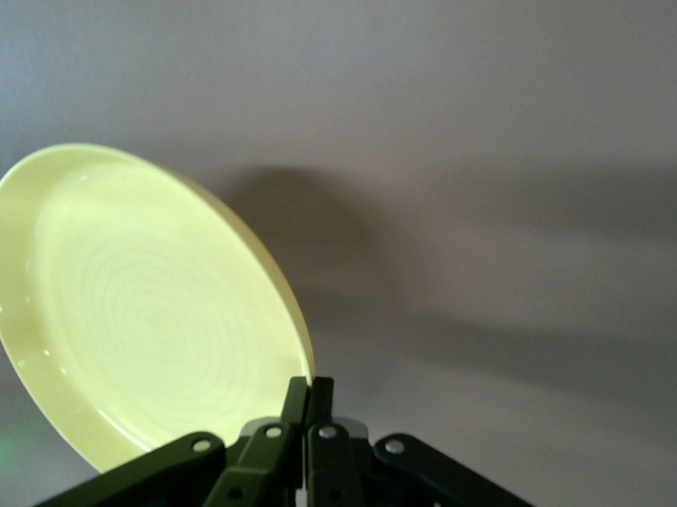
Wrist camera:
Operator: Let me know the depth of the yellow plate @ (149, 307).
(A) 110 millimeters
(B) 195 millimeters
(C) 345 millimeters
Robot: B
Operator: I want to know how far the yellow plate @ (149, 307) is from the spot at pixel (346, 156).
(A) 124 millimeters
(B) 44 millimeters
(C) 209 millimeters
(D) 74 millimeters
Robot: A
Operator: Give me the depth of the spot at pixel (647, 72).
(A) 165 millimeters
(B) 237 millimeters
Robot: A
